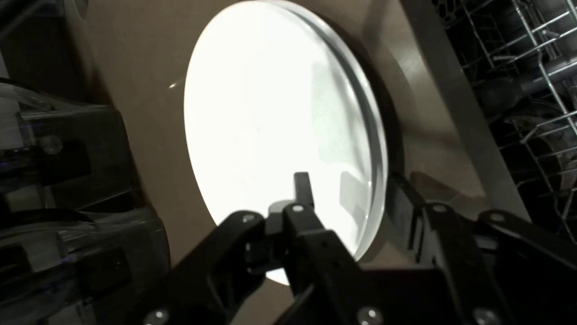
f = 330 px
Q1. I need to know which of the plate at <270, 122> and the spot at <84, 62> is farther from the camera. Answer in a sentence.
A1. That's the spot at <84, 62>.

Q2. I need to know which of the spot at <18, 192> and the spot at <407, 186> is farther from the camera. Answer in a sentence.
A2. That would be the spot at <18, 192>.

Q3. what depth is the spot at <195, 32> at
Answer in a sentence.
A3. It's about 30.6 centimeters away.

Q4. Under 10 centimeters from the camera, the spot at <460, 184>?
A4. No.

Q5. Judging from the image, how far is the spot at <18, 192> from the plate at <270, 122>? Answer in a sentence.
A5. That's roughly 43.7 centimeters.

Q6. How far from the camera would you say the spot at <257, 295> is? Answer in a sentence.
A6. That's 34.4 centimeters.

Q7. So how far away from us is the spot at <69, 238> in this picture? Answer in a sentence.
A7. It's roughly 43.4 centimeters from the lens.

